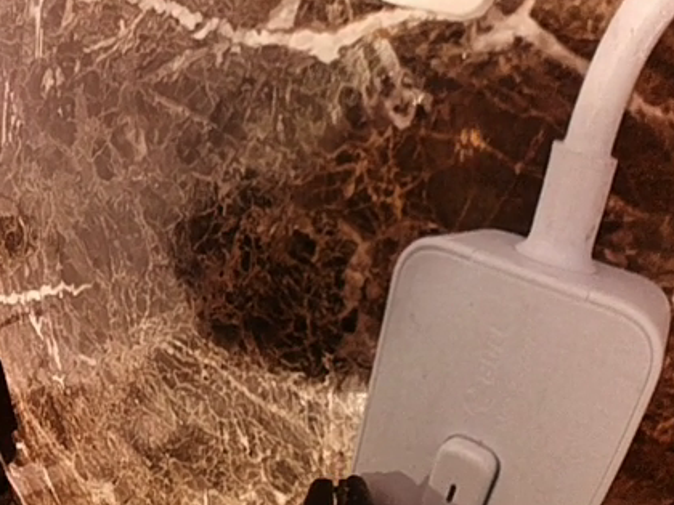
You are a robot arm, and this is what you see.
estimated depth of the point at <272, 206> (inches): 5.5
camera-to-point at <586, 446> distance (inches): 2.7
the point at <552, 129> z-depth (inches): 3.7
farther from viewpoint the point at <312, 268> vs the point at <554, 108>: point at <312, 268>
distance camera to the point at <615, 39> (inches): 2.6
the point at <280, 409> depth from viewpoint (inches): 5.9
